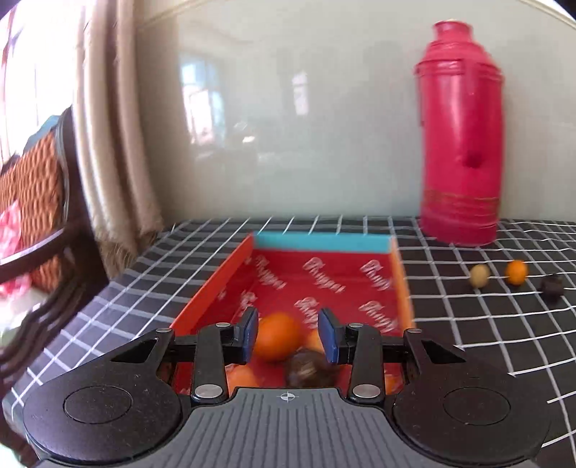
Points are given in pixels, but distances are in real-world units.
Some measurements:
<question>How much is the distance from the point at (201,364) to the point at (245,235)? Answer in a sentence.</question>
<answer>It comes to 400 millimeters.</answer>
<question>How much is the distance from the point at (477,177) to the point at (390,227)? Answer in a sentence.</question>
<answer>It comes to 178 millimeters.</answer>
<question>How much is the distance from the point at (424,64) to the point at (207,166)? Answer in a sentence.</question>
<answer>It comes to 468 millimeters.</answer>
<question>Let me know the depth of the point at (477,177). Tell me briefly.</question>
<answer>Close to 304 millimeters.</answer>
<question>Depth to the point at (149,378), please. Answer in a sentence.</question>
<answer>Its depth is about 61 millimeters.</answer>
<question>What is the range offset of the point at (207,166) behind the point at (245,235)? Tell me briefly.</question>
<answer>Approximately 87 millimeters.</answer>
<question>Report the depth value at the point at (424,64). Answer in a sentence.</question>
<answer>The camera is 288 millimeters from the point at (424,64).</answer>
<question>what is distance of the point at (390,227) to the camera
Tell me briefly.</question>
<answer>440 millimeters or so.</answer>
